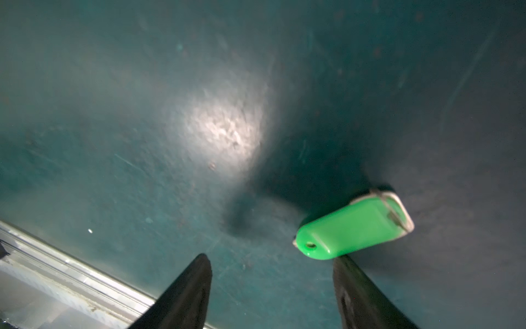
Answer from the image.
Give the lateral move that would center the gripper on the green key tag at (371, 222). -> 4.1 centimetres right
